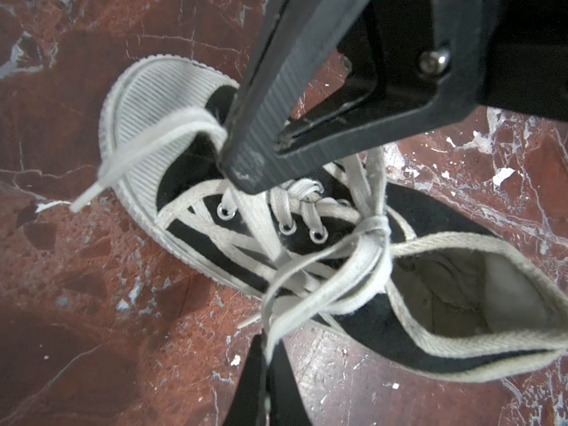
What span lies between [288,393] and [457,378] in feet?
0.282

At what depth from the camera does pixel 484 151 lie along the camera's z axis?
220 millimetres

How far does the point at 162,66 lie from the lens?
11.3cm

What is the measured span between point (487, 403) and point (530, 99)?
0.729 feet

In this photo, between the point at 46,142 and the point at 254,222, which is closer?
the point at 254,222

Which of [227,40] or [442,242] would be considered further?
[227,40]

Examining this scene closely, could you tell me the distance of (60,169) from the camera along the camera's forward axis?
130mm

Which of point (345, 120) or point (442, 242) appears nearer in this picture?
point (345, 120)

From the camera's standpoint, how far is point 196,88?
11.5 centimetres

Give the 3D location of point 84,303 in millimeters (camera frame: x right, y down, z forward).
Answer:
(-111, 47, 126)

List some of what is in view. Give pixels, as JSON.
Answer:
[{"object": "long white flat laces", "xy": [366, 254]}]

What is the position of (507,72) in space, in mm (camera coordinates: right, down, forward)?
(61, -36, 70)

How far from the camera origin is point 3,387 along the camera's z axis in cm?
11.3

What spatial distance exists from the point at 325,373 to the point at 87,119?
0.211 metres

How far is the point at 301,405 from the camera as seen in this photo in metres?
0.063

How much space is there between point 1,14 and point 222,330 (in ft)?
0.717

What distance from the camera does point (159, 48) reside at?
153mm

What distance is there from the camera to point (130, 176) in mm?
106
